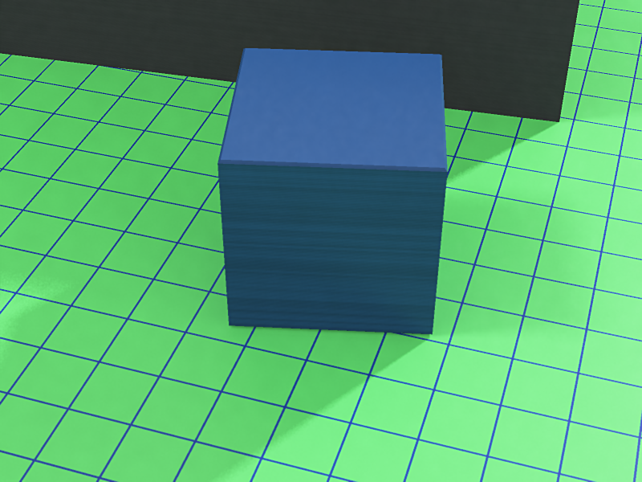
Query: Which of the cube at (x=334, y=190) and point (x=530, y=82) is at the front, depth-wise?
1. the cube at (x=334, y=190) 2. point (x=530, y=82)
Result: 1
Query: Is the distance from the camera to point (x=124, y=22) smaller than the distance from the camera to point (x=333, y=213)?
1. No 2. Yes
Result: 1
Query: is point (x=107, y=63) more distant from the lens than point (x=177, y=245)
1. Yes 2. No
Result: 1
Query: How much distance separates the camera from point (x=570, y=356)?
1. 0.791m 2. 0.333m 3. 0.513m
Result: 2
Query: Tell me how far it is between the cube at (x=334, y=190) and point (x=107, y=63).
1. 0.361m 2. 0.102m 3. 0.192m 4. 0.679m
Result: 3
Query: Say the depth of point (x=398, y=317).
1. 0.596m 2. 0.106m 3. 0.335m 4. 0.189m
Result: 3
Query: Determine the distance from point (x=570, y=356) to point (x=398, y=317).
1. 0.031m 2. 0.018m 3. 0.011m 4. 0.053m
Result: 4
